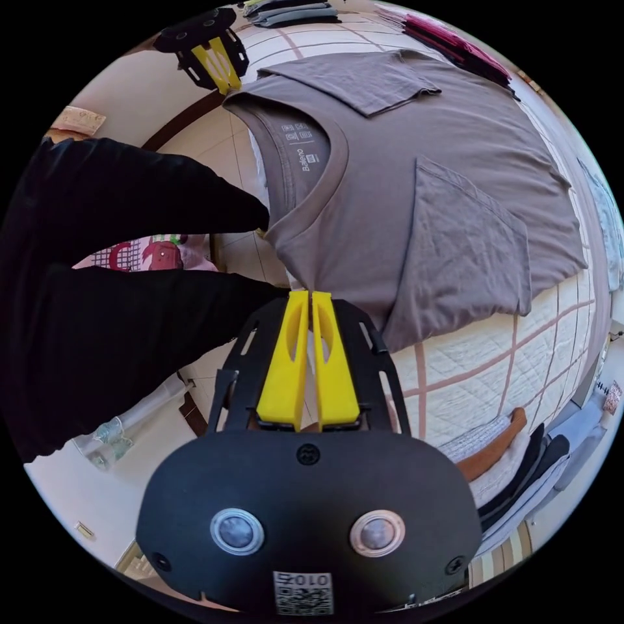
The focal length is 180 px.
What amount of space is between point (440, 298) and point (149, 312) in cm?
36.3

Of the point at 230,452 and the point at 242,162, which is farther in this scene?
the point at 242,162

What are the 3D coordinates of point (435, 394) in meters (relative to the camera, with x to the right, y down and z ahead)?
(0.176, 0.110, 0.213)

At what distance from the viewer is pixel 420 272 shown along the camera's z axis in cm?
17.3

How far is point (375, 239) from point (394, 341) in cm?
11.3

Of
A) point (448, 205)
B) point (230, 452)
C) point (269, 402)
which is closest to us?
point (230, 452)

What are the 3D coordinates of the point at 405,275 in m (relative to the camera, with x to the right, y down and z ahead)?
(0.098, -0.045, 0.175)

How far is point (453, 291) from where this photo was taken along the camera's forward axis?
0.559 feet

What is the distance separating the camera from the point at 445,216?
0.16 metres

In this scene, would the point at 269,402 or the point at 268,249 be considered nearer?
the point at 269,402

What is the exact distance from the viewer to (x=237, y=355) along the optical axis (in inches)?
3.12

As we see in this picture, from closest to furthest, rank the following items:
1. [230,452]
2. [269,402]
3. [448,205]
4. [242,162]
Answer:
[230,452], [269,402], [448,205], [242,162]

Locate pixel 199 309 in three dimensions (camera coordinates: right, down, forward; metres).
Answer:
(-0.181, -0.013, 0.256)

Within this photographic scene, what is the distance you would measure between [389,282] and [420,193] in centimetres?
11.7

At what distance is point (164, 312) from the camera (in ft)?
0.67

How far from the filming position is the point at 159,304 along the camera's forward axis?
19.9 centimetres

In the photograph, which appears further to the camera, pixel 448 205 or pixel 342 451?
pixel 448 205

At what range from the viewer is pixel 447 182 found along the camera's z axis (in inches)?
5.93

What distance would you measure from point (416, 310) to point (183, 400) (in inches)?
52.21

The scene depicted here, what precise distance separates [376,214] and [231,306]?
0.904ft

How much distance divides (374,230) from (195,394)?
1.34m

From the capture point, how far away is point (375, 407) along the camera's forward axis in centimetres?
6.3

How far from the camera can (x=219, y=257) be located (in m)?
0.80
